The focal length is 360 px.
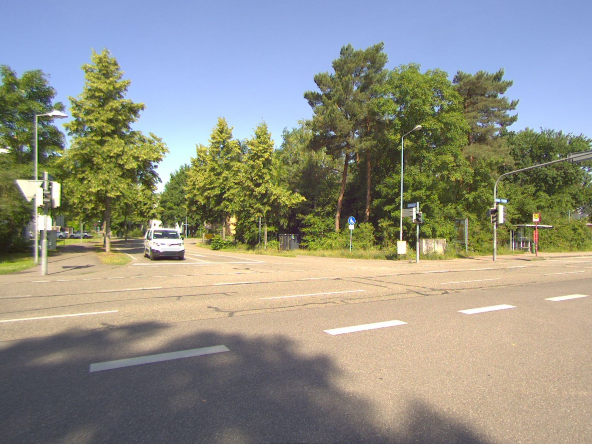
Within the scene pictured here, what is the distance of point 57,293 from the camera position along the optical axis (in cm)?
840

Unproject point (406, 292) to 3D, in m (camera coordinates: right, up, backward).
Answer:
(2.59, -1.60, -8.54)

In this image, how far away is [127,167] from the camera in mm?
23974

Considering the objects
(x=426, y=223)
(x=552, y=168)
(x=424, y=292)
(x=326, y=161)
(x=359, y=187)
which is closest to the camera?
(x=424, y=292)

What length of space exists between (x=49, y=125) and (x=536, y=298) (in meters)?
27.3

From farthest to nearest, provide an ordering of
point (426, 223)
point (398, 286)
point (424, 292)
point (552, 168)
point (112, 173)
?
1. point (552, 168)
2. point (426, 223)
3. point (112, 173)
4. point (398, 286)
5. point (424, 292)

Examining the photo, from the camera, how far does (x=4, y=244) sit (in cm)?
2318

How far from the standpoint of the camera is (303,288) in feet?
30.7

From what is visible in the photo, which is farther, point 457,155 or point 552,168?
point 552,168

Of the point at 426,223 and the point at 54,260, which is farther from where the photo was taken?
the point at 426,223

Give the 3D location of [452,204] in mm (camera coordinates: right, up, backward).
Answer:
(15745, 1738, -36524)

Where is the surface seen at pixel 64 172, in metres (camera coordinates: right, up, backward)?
(-15.32, 3.14, -24.25)

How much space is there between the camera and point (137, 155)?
76.8 feet

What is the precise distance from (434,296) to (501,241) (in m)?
27.1

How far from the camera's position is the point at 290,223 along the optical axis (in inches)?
1707

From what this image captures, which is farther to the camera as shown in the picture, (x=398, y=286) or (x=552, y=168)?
(x=552, y=168)

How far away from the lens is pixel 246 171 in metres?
31.1

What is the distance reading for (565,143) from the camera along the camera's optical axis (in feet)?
141

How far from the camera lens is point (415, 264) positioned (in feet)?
58.6

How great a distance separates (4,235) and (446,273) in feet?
85.1

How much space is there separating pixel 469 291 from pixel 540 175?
41461mm

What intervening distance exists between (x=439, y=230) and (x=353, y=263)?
14792 mm

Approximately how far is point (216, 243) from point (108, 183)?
18387mm
